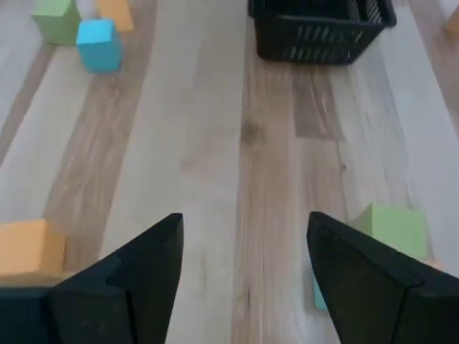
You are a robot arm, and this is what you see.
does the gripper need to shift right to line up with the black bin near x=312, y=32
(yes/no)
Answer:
yes
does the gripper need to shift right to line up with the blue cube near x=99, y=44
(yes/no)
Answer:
no
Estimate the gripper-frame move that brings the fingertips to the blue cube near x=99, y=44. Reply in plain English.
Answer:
The fingertips will meet the blue cube near x=99, y=44 after a gripper-frame move of 10.9 centimetres left, 6.8 centimetres up and 18.2 centimetres forward.
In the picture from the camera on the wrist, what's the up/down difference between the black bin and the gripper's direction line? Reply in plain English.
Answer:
In the eye-in-hand camera, the up/down gap between the gripper's aim and the black bin is 7.7 centimetres up.
